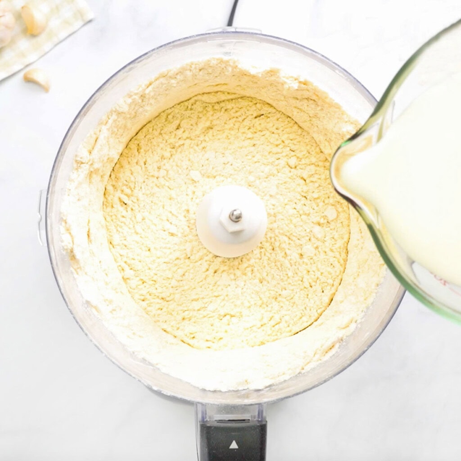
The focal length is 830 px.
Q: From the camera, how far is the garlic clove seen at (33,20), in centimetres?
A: Roughly 57.2 cm from the viewpoint.
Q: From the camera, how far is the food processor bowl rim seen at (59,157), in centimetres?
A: Roughly 51.4 cm from the viewpoint.
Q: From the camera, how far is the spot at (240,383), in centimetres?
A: Roughly 52.8 cm from the viewpoint.
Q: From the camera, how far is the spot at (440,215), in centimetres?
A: Roughly 39.9 cm from the viewpoint.
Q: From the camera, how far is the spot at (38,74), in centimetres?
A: Roughly 57.5 cm from the viewpoint.
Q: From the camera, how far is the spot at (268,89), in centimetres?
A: Roughly 53.9 cm from the viewpoint.
